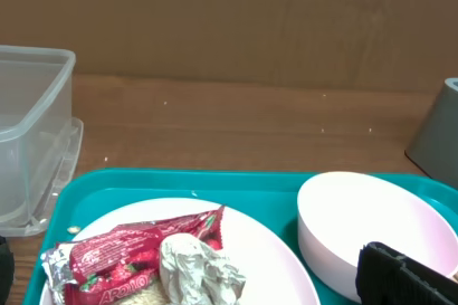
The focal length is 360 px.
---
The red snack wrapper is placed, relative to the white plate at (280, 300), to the left in this shot.
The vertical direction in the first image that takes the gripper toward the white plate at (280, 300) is down.
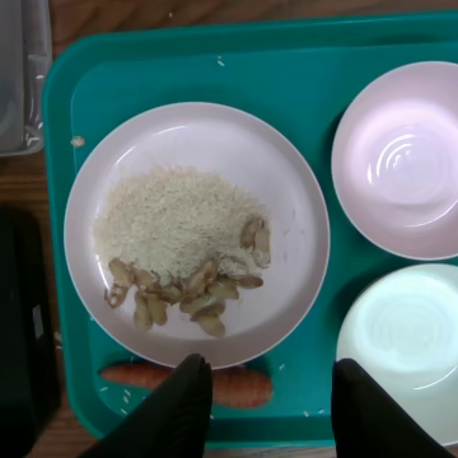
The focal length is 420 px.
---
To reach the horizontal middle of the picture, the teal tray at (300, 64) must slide left.
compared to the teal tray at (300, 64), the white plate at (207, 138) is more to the left in this shot.
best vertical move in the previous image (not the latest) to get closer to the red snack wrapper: down
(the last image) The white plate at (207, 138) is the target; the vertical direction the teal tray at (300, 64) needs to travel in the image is down.
